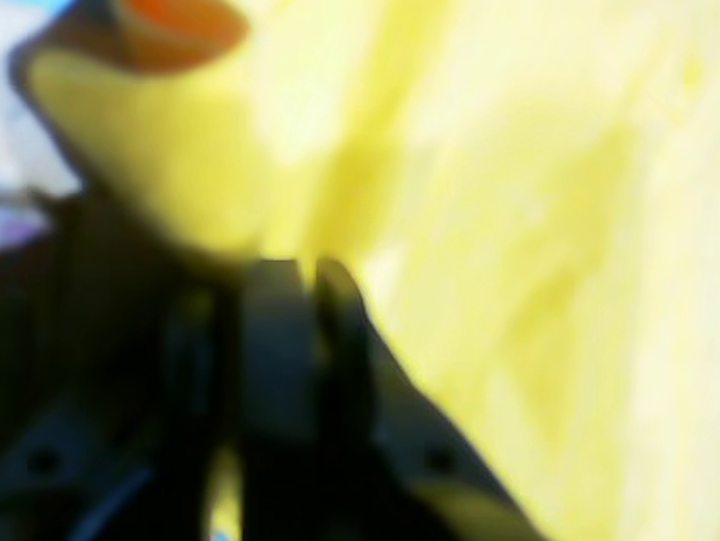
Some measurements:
the point at (354, 36) z distance from camera (centimeters) = 12.3
the point at (84, 257) z distance from camera (centimeters) = 9.9
the point at (28, 391) z distance from camera (centimeters) = 9.7
the point at (329, 4) z distance from camera (centimeters) = 11.8
